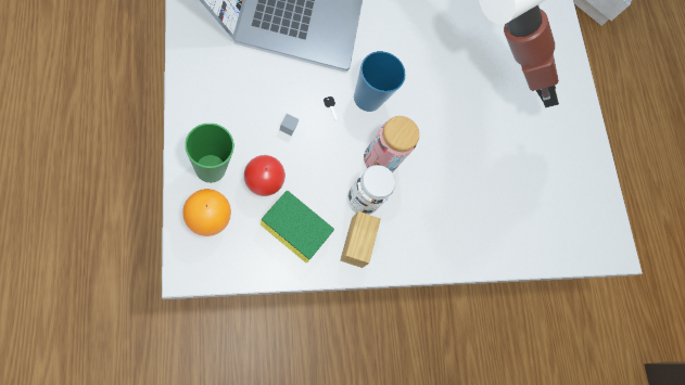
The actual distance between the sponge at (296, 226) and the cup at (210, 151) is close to 208 millimetres.
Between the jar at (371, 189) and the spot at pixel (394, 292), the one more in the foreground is the jar at (371, 189).
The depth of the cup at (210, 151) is 953 millimetres.
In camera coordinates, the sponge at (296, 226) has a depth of 925 millimetres.
